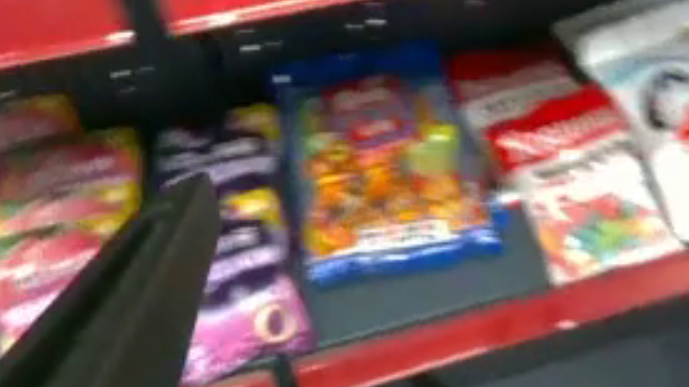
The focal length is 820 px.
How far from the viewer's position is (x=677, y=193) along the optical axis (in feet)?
2.143

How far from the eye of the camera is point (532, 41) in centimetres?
78.5

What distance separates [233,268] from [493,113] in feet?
0.847

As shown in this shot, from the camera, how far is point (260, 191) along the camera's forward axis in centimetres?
69.2

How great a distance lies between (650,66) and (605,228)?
0.533 ft

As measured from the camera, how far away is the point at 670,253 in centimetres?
64.0

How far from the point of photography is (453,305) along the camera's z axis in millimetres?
630

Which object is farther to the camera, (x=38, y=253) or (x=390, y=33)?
(x=390, y=33)

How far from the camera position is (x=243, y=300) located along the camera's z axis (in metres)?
0.635

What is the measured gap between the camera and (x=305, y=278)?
64.9cm

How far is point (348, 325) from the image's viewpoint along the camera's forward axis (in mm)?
627

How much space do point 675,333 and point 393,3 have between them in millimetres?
561

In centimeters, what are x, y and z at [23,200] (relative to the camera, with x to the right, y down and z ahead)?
(-25.1, 0.8, 70.1)

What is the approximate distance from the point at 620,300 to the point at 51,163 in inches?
19.25

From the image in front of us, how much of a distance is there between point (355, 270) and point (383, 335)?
0.056 meters

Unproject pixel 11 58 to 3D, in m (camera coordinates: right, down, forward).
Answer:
(-0.119, -0.048, 0.325)

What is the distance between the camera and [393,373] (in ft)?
2.105

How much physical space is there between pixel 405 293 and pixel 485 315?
0.216 ft

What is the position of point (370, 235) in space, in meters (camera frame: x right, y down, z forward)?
(0.023, 0.035, 0.641)
